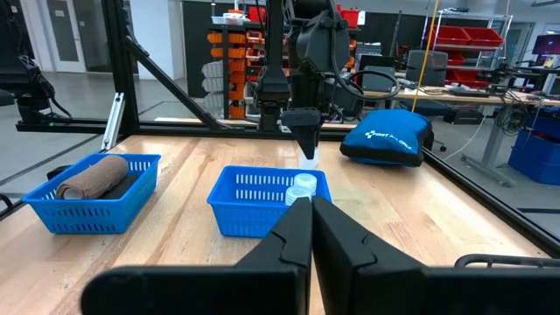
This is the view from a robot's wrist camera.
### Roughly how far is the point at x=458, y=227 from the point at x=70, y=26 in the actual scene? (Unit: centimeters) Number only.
521.7

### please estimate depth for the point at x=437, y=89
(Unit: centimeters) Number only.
239.1

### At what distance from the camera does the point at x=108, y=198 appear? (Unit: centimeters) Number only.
37.5

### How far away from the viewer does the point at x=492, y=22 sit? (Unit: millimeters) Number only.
3567

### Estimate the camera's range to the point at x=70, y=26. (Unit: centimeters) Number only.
399.9

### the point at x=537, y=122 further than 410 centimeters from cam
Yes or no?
no

